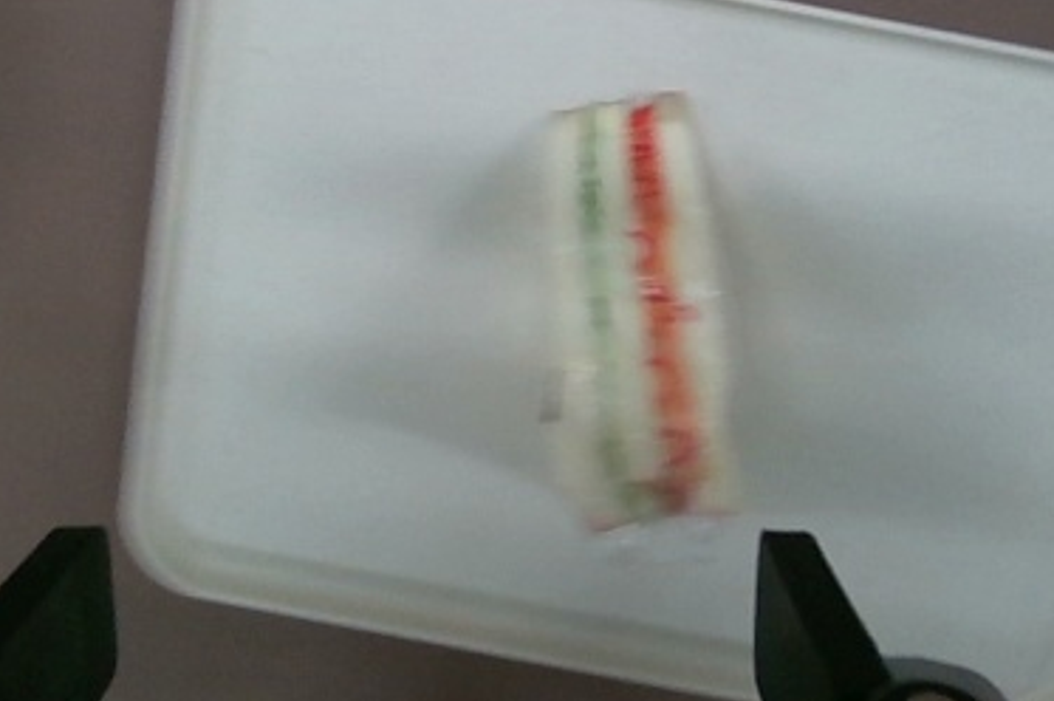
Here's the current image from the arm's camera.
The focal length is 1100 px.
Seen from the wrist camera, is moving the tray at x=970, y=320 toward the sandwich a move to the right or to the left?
Left
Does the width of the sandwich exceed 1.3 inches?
Yes
